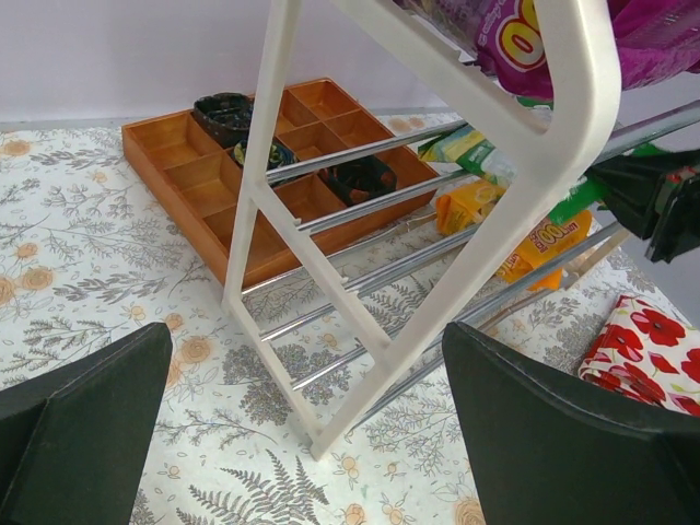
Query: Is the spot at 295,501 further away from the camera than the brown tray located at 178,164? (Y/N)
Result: N.
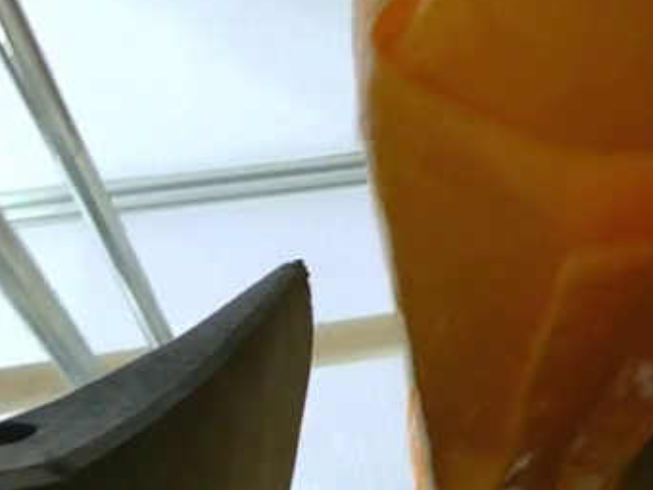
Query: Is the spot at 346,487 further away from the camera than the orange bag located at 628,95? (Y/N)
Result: Y.
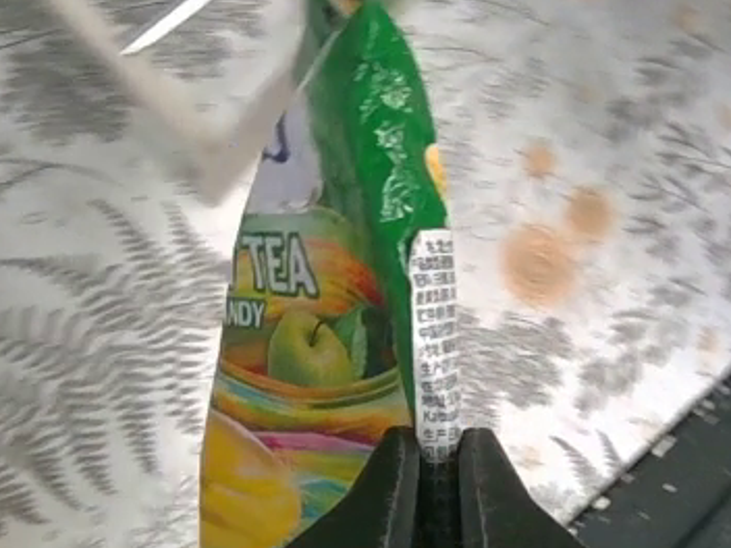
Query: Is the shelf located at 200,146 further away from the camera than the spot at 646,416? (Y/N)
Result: N.
